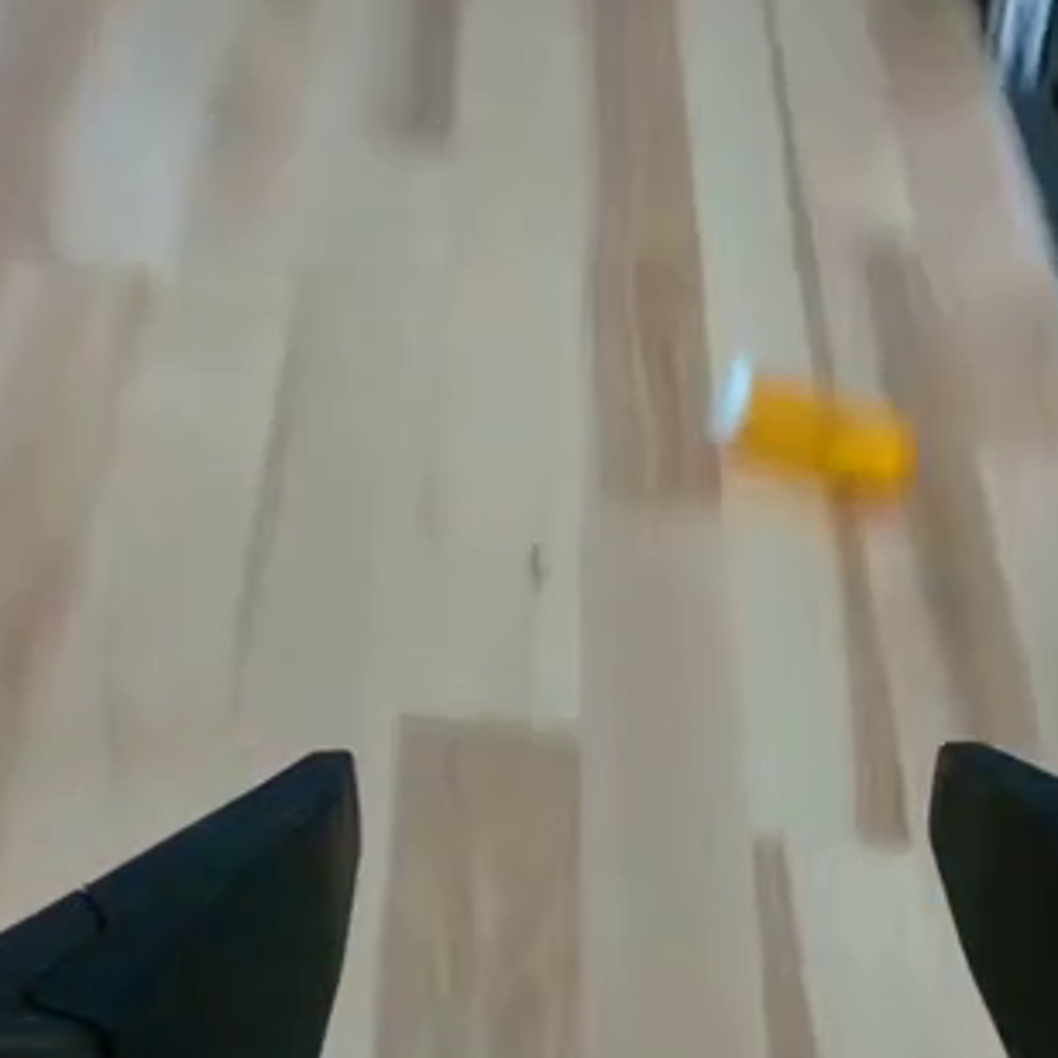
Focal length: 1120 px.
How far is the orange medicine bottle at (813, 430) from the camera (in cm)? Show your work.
True size ~ 2.6 cm
Opposite edges: (798, 473), (827, 392)
Apparent size = sqrt((827 - 798)**2 + (473 - 392)**2) = 86 px
Depth = focal length * true size / apparent size = 1120 * 2.6 / 86 = 33.9 cm
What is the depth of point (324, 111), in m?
0.41
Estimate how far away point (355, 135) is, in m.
0.40
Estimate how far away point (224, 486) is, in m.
0.31
